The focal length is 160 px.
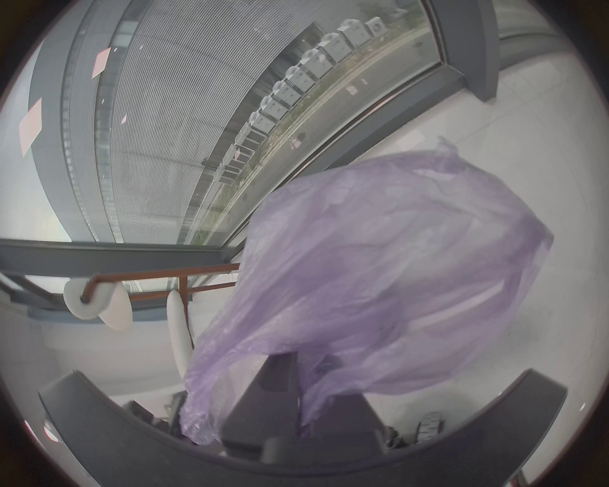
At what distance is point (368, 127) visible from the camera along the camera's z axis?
401 millimetres

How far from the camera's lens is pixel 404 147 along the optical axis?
1.242 ft

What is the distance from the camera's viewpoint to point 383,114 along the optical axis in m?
0.37

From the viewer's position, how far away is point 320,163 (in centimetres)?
51.5

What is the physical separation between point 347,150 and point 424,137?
0.23 metres

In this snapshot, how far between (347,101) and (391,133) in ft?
0.53

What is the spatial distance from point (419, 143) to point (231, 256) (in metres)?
1.04

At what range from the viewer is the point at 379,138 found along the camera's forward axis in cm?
41.2

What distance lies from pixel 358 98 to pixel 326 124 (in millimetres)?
119

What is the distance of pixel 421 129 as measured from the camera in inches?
13.38

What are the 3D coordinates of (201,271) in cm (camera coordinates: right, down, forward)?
(-35.5, 9.7, 50.9)

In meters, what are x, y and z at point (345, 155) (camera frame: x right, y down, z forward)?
(0.127, -0.272, 0.464)

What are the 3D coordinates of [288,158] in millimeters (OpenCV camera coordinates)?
(-54, -288, 515)

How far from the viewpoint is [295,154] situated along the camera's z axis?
1.672 ft

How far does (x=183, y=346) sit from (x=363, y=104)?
0.85 metres

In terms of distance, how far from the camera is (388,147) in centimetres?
40.9

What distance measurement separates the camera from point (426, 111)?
0.32m

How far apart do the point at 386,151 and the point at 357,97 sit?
6.90 inches
